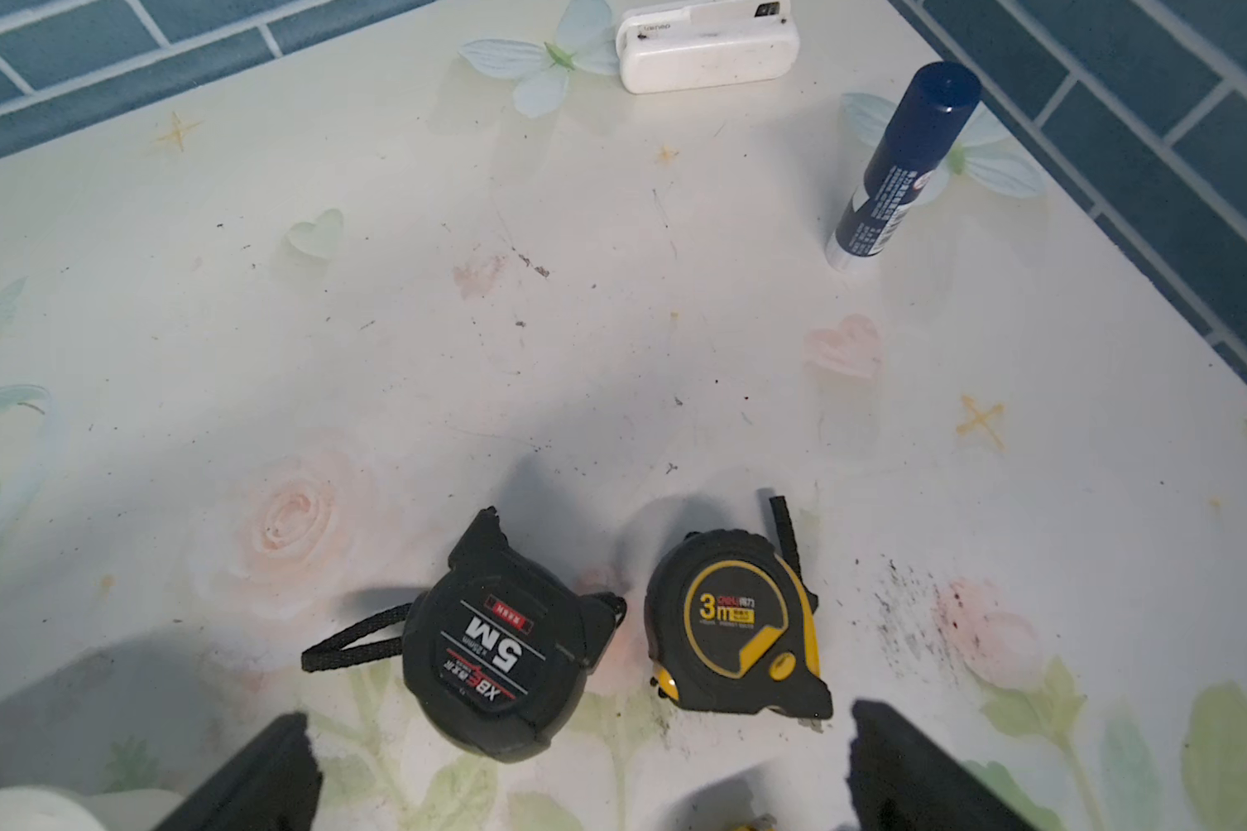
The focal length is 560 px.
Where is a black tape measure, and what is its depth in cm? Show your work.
Pixel: (733, 647)
Edges: (647, 629), (817, 605)
Apparent span = sqrt((817 - 647)^2 + (629 - 605)^2) = 172 px
Physical span ≈ 6.4 cm
Depth = focal length * physical span / apparent span = 560 * 6.4 / 172 = 20.8 cm
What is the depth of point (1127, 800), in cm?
20.9
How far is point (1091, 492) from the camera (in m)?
0.250
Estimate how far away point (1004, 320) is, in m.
0.283
